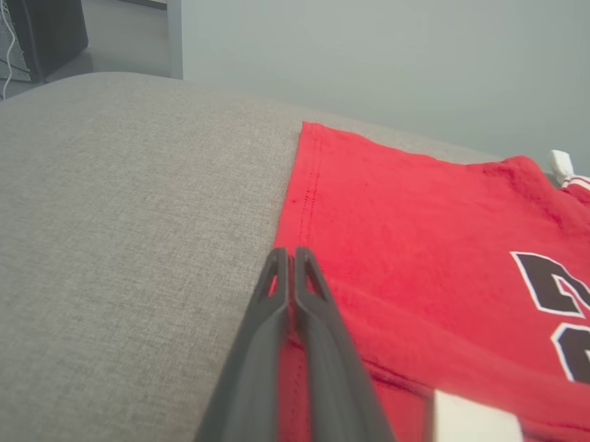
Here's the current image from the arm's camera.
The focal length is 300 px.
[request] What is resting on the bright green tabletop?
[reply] The tabletop is grey, not green, and a piece of fabric is resting on it.
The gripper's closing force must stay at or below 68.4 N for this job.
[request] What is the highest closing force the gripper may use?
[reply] The highest closing force allowed is 68.4 N.
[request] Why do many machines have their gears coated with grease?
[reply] Grease reduces friction and wear where the gear teeth rub together.
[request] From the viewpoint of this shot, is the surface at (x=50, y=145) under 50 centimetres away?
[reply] Yes.
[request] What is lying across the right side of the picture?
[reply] It is a red piece of fabric with black and white markings.
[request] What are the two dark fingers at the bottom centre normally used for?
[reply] Gripping and holding objects
